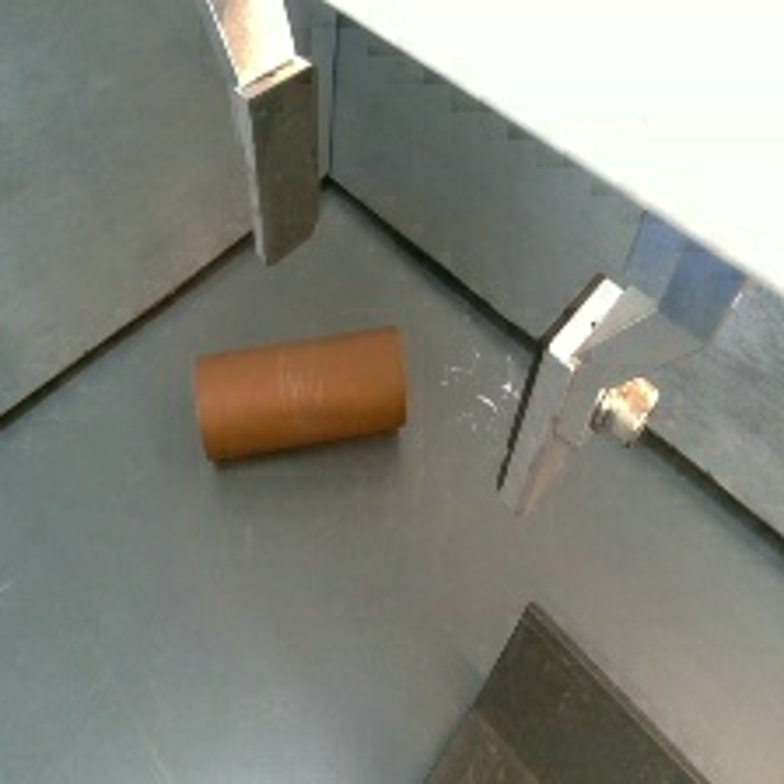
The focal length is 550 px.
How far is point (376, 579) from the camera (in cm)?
25.5
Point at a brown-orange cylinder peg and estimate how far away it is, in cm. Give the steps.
Pixel: (299, 397)
Endpoints: (199, 411), (402, 377)
Size in the image = sqrt((402 - 199)^2 + (411 - 377)^2) = 206 px
Physical size ≈ 9.7 cm
Depth = focal length * physical size / size in the image = 550 * 9.7 / 206 = 25.9 cm
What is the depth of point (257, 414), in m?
0.260
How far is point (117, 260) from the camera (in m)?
0.316
